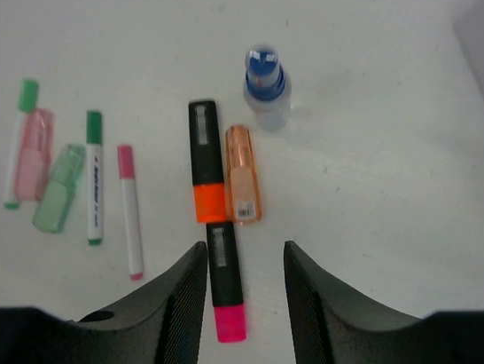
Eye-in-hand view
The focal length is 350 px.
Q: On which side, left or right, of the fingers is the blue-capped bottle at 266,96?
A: right
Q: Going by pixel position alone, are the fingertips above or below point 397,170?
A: below
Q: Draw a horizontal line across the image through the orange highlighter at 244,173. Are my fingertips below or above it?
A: below
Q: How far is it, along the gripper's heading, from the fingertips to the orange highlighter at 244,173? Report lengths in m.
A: 0.123
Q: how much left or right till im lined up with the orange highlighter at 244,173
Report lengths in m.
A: left 0.003
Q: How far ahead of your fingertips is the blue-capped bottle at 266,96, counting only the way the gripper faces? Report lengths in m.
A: 0.096
